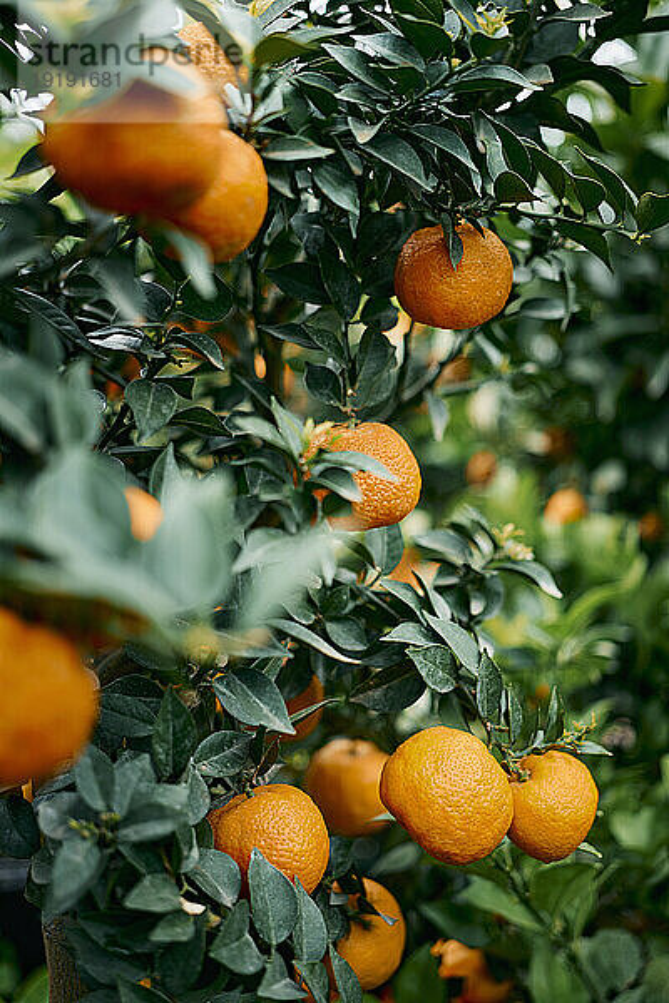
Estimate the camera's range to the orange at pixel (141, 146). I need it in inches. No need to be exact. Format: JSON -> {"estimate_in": 20}
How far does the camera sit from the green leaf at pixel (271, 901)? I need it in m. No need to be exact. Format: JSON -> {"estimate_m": 0.63}
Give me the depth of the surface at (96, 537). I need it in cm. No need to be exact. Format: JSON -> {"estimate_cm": 46}
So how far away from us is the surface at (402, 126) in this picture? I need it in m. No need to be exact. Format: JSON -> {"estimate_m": 0.67}
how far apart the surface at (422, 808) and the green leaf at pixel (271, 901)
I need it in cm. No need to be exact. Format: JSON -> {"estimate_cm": 8}
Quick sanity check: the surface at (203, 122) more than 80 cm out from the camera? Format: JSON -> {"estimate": false}
